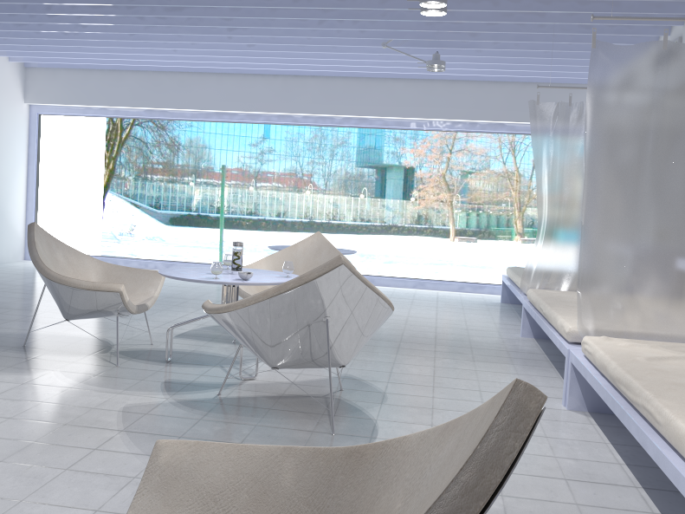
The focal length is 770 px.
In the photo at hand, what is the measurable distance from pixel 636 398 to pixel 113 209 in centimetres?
977

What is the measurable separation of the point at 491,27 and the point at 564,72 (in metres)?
2.28

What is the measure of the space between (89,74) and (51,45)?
4.79 feet

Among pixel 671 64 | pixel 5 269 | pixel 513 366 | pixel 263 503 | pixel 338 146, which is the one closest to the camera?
pixel 263 503

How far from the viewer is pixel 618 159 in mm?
3875

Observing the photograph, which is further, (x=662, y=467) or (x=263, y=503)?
(x=662, y=467)

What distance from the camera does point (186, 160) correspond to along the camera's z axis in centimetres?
1116

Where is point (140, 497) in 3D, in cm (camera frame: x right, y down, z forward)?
(-40, 47, 150)

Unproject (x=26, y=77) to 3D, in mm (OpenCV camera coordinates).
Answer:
(-3990, -2263, 9523)

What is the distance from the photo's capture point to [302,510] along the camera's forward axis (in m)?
1.45

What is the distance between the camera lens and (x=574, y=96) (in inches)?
343

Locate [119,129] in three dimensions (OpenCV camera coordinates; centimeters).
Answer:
(-330, -189, 1126)

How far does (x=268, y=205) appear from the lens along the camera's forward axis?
11.0m

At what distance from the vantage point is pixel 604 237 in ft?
12.9

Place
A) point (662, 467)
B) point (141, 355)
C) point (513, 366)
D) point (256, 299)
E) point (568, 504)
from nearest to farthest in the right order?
point (662, 467)
point (568, 504)
point (256, 299)
point (141, 355)
point (513, 366)

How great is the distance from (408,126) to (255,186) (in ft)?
9.43

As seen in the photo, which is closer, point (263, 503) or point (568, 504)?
point (263, 503)

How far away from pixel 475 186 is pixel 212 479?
947cm

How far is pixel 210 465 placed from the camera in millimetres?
1550

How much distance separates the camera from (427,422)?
3.54m

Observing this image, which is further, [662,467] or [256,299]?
[256,299]

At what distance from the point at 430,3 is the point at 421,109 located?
4164mm

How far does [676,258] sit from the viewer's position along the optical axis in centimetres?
386
